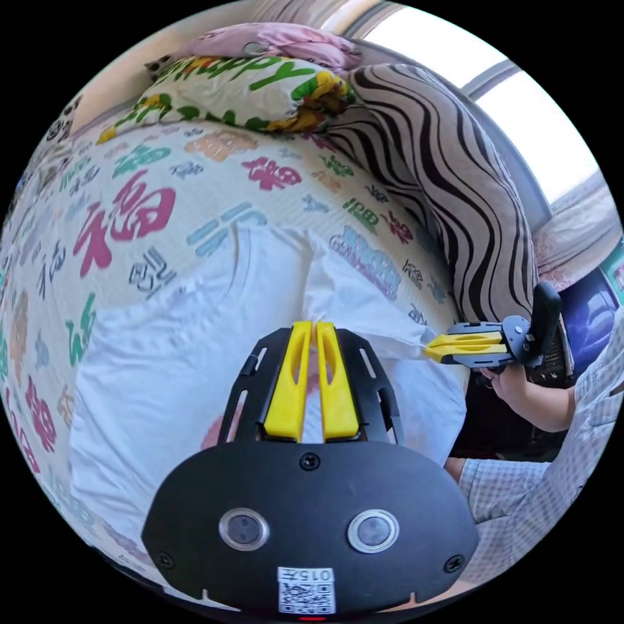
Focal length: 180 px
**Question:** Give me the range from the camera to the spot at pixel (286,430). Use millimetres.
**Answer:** 60mm.

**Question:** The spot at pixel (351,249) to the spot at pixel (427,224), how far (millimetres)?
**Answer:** 390mm.

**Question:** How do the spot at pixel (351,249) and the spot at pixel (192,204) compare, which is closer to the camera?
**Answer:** The spot at pixel (192,204).

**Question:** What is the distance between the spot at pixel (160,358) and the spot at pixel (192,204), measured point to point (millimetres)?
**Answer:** 224mm.

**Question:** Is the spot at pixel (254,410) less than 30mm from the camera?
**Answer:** No.

